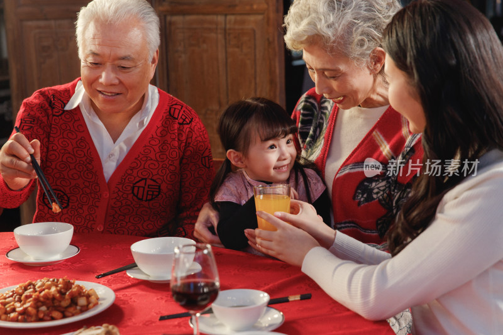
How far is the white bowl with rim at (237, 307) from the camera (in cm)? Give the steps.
Opposite edges: (211, 305), (267, 305)
True span ~ 10.8 cm
Span in the image = 267 - 211 = 56 px
Focal length ~ 530 px
Depth = focal length * true span / span in the image = 530 * 10.8 / 56 = 102.2 cm
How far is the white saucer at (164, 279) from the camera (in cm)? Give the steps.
Opposite edges: (126, 274), (201, 267)
True span ~ 18.7 cm
Span in the image = sqrt((201 - 126)**2 + (274 - 267)**2) = 75 px
Depth = focal length * true span / span in the image = 530 * 18.7 / 75 = 132.1 cm
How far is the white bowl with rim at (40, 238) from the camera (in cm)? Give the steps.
Opposite edges: (13, 234), (73, 234)
True span ~ 16.0 cm
Span in the image = 73 - 13 = 60 px
Depth = focal length * true span / span in the image = 530 * 16.0 / 60 = 141.3 cm
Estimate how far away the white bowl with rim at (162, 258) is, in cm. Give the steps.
Opposite edges: (133, 243), (195, 243)
True span ~ 15.0 cm
Span in the image = 195 - 133 = 62 px
Depth = focal length * true span / span in the image = 530 * 15.0 / 62 = 128.2 cm
